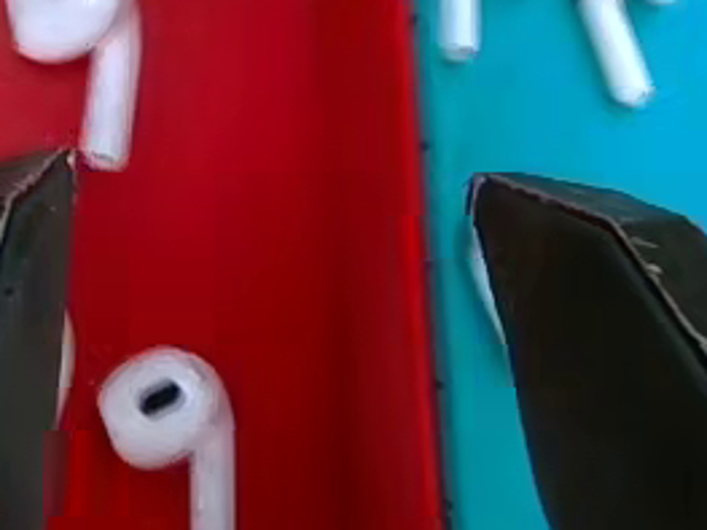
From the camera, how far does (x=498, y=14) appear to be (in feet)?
0.564

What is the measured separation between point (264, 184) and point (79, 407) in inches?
1.70

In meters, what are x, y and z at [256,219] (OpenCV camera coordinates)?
(-0.015, -0.007, 0.163)

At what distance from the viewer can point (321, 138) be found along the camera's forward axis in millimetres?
164

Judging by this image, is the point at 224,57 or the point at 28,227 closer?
the point at 28,227

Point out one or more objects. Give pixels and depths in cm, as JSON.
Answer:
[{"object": "earbud", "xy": [170, 423], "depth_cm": 15.7}, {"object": "earbuds", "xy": [84, 17], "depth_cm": 14.0}]

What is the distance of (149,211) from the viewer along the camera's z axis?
15.7cm

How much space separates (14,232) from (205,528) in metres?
0.096

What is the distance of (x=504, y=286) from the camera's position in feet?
0.339

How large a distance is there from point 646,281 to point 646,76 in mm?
112

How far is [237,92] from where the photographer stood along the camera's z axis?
0.522ft

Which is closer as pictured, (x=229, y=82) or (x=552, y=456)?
(x=552, y=456)

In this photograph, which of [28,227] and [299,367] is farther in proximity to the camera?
[299,367]

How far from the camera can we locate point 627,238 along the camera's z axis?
0.258ft

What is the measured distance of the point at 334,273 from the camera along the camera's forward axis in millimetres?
168

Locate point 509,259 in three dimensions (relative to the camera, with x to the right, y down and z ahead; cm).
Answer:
(1.4, -0.1, 10.0)

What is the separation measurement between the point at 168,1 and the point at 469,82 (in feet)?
0.164

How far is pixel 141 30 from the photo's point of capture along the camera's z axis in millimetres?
153
